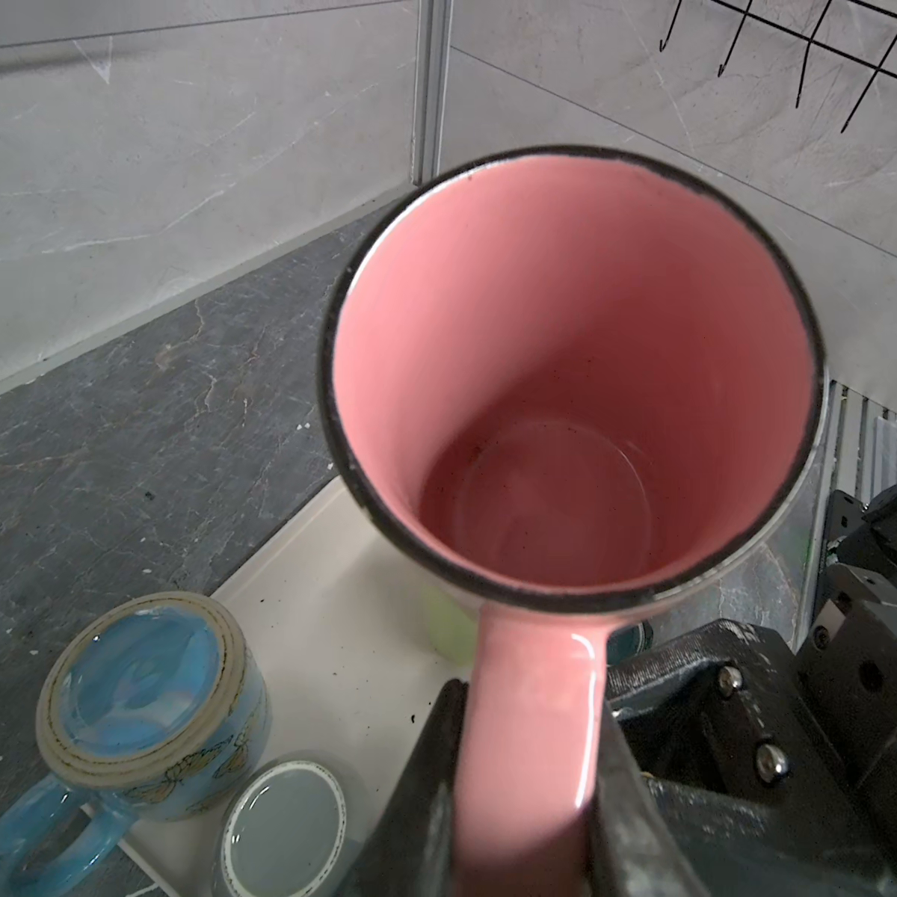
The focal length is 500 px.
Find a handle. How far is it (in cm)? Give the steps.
Position in the image: (540, 674)
Endpoints: (461, 747), (595, 764)
Size in pixels = sqrt((595 - 461)^2 + (764 - 747)^2) = 135 px
Actual size: about 1.9 cm
Depth = focal length * actual size / size in pixels = 500 * 1.9 / 135 = 7.0 cm
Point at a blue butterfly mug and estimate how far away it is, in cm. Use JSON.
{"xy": [151, 714], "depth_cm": 23.4}
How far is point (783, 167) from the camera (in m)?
0.623
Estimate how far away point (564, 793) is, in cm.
6.7
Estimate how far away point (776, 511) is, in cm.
7.0
